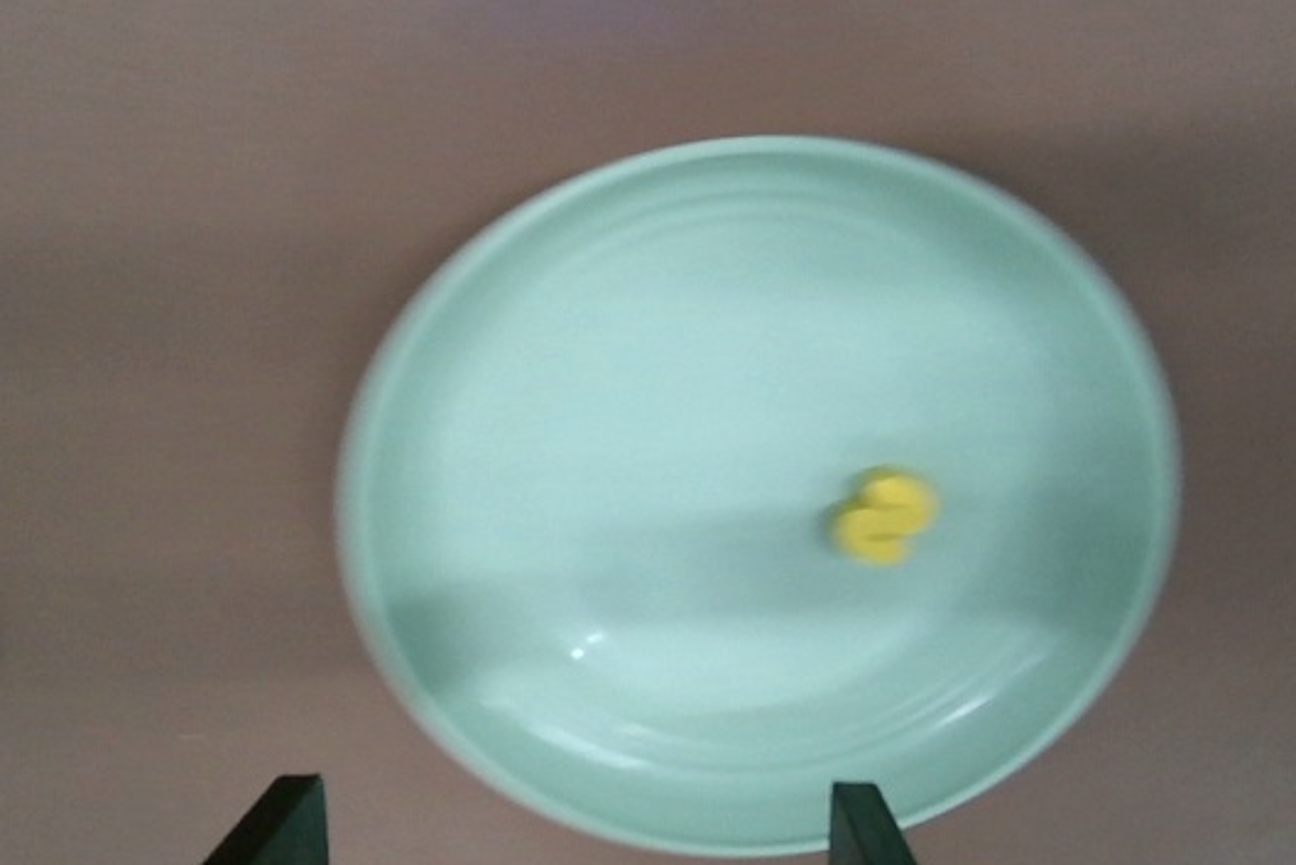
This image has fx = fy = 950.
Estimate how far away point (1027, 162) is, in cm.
21.5
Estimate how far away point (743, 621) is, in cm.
26.7
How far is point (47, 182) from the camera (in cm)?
22.1
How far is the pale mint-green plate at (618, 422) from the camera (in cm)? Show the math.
Real size ≈ 19.7 cm
Opposite edges: (339, 496), (1177, 496)
Apparent size = 1177 - 339 = 838 px
Distance = focal length * real size / apparent size = 950 * 19.7 / 838 = 22.3 cm
